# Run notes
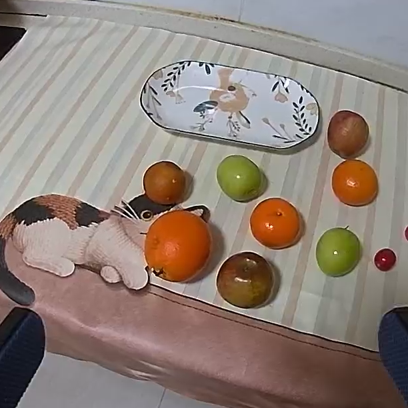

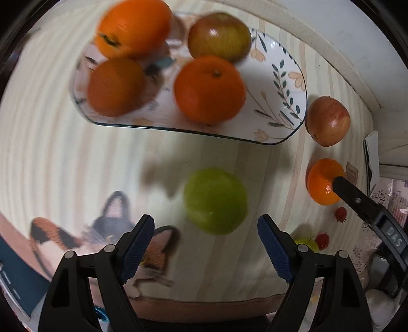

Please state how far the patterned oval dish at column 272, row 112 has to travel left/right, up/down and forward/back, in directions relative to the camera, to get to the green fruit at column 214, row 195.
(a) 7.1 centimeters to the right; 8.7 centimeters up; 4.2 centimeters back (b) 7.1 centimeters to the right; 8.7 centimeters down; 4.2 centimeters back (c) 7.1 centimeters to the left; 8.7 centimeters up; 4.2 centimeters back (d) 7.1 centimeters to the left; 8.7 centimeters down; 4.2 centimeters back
(d)
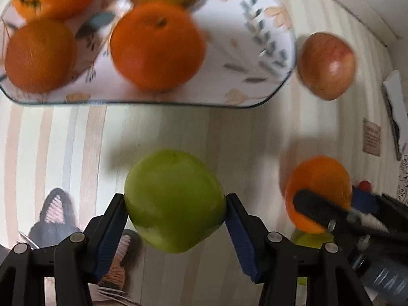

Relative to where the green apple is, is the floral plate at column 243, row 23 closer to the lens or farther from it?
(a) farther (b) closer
(a)
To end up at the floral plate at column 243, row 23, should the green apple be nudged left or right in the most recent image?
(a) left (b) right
(b)
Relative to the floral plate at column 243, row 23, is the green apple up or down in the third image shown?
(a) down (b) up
(a)
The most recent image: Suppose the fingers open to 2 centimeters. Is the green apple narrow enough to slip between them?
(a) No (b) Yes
(a)
